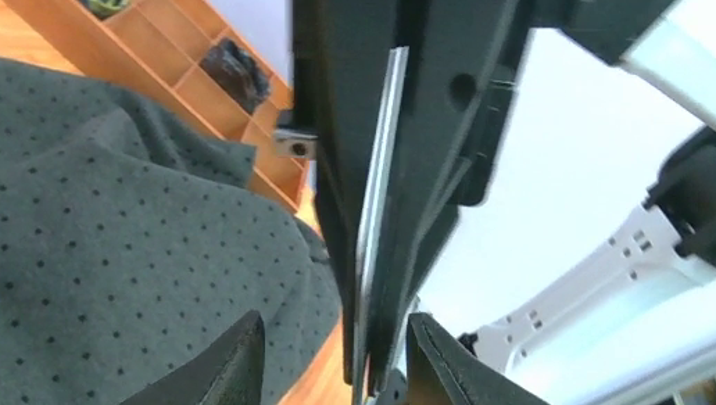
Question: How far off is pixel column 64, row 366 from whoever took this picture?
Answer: 347 millimetres

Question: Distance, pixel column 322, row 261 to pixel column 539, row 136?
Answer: 353 millimetres

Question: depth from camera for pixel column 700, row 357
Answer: 796 millimetres

